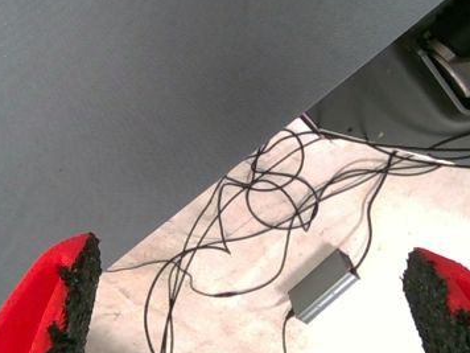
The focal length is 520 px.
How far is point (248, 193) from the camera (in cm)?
133.5
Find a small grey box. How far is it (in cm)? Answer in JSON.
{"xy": [322, 286], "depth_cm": 143.8}
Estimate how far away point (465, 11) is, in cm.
82.9
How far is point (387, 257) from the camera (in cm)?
149.2
